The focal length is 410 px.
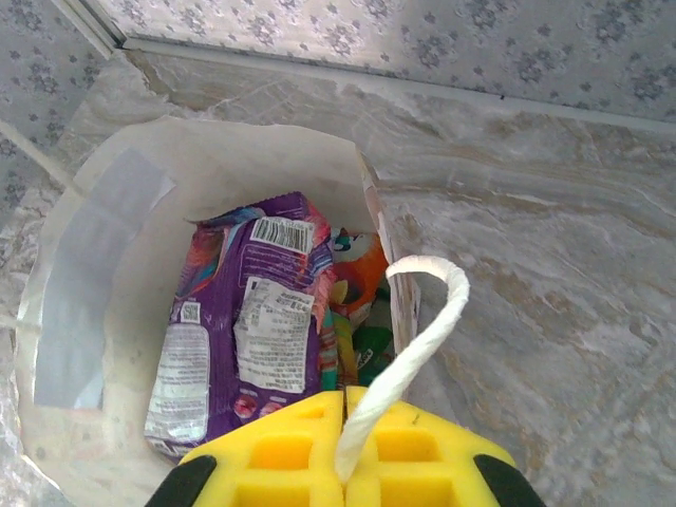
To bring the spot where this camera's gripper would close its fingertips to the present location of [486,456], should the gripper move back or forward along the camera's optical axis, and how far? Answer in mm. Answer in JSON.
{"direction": "back", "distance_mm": 31}

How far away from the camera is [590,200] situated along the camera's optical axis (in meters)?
0.417

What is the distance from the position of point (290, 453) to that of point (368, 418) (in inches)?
0.70

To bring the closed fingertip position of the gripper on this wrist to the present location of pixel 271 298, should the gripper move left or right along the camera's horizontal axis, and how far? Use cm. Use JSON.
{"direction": "left", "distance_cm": 3.6}

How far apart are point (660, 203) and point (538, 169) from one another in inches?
4.61

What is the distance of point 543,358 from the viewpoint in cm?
37.8

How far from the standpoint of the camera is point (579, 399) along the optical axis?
361 millimetres

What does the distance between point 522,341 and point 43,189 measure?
2.144 ft

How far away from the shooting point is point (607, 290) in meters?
0.385

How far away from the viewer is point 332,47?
53.2cm

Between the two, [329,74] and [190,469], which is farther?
[329,74]

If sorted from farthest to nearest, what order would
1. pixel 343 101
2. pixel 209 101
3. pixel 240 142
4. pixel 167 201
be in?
1. pixel 209 101
2. pixel 343 101
3. pixel 167 201
4. pixel 240 142

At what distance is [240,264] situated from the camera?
8.68 inches

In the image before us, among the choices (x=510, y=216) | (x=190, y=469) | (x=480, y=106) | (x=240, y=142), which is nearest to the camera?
(x=190, y=469)

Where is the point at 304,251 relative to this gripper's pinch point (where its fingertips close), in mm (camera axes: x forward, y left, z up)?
(121, 19, 37)

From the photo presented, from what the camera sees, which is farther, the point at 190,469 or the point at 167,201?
the point at 167,201

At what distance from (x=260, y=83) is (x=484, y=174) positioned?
1.071 feet

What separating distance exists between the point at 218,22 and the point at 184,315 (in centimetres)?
50.4

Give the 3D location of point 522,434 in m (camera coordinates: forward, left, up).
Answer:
(0.361, -0.161, -0.159)

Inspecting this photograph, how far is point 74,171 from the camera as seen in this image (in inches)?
23.04

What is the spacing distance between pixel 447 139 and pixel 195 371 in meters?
0.380

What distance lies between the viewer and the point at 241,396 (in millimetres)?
209

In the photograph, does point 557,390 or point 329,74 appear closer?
point 557,390

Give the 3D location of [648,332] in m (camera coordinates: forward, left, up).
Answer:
(0.367, -0.277, -0.070)

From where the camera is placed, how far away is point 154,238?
0.822 feet

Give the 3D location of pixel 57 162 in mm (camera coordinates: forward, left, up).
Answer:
(599, 413, 135)

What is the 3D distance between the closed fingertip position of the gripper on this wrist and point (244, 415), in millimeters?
133
